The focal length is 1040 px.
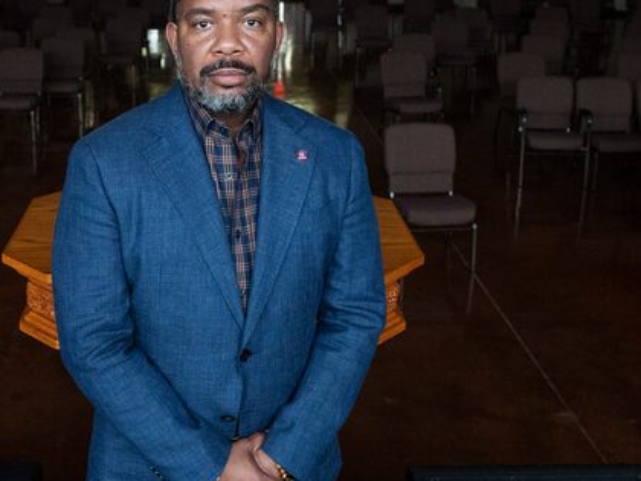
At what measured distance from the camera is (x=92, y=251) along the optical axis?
1.99 meters

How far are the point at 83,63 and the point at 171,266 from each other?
25.7ft

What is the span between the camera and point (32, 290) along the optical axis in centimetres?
342

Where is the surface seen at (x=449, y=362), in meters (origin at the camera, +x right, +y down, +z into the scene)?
(0.61, 0.58, 5.07)

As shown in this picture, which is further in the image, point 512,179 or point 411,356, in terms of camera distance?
point 512,179

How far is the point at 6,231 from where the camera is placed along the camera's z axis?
6.60m

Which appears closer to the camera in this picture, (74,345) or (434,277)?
(74,345)

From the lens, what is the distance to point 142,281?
2.03 meters

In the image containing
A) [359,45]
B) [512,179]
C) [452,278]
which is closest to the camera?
[452,278]

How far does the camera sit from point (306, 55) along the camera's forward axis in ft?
46.8

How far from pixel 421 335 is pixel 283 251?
338 centimetres

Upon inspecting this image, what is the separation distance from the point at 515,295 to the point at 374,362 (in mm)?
1277

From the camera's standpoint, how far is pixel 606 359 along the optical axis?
5174 mm

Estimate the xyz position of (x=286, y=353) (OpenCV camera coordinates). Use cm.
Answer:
(-7, 23, 214)

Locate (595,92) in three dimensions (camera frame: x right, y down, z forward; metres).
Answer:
(2.05, -1.11, 7.96)

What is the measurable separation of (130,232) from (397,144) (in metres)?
4.32

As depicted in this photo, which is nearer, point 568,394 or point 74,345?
point 74,345

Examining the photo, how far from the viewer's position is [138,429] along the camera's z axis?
2.02 meters

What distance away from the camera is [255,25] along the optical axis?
2.00m

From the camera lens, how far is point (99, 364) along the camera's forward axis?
2025 millimetres

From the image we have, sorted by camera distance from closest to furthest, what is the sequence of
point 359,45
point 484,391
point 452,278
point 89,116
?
point 484,391
point 452,278
point 89,116
point 359,45

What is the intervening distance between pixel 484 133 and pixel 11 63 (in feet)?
14.5

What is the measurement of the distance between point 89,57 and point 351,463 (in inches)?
297
